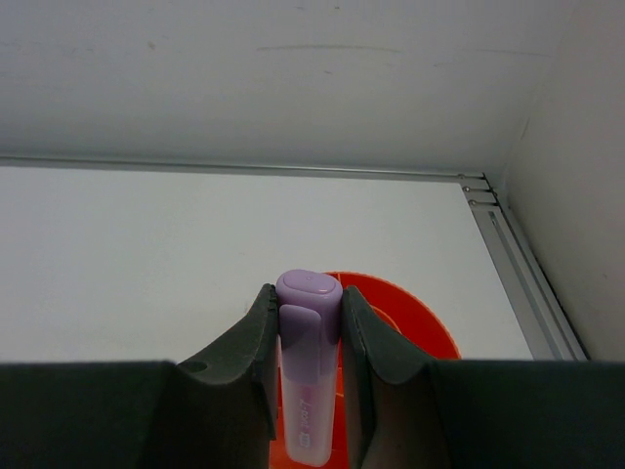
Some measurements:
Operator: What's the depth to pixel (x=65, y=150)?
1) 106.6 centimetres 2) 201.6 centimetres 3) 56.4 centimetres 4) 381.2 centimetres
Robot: 3
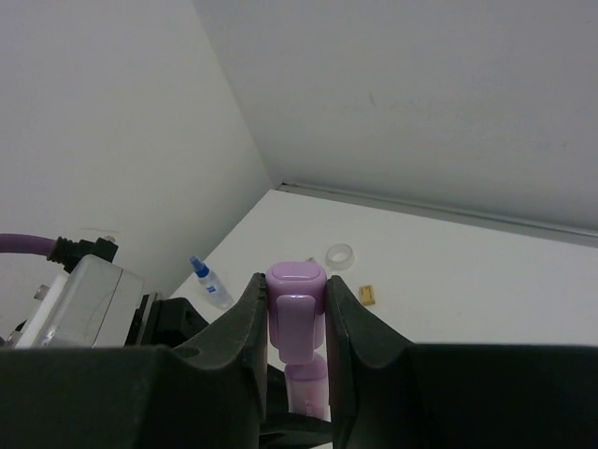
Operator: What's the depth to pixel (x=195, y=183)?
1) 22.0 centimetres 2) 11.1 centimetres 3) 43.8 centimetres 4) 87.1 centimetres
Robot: 4
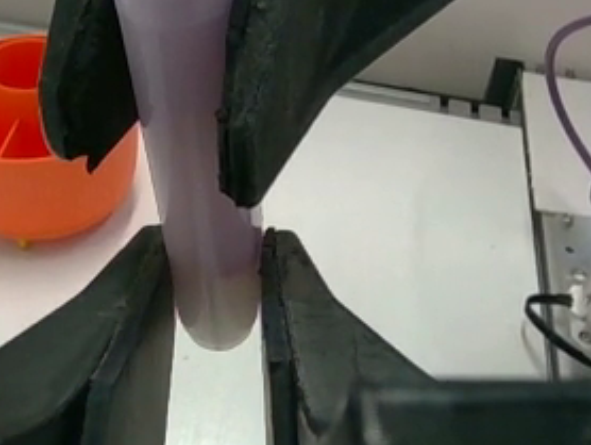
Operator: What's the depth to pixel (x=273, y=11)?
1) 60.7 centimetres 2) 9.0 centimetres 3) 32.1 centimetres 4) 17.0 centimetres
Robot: 2
